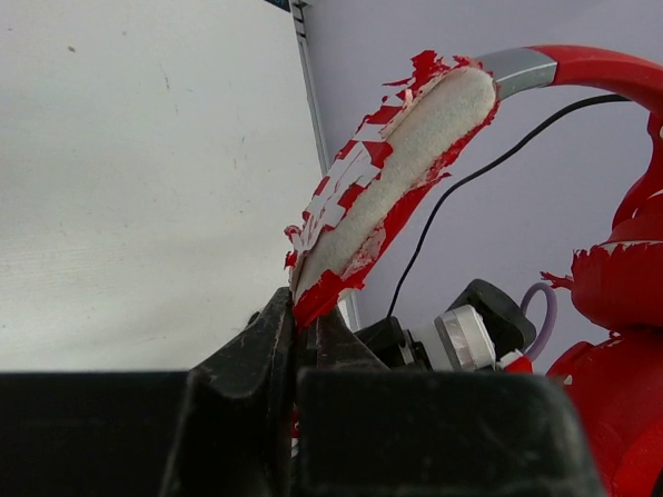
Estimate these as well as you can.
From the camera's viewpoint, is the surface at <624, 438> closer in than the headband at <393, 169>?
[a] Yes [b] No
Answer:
b
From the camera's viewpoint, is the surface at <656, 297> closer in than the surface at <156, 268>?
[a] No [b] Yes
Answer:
b
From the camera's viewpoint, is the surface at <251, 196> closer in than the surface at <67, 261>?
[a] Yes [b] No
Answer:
b
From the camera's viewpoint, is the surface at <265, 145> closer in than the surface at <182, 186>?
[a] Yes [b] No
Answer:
b
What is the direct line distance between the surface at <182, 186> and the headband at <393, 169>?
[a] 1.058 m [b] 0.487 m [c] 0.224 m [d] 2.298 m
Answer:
b
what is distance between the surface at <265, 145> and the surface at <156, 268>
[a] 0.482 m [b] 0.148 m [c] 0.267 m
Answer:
c
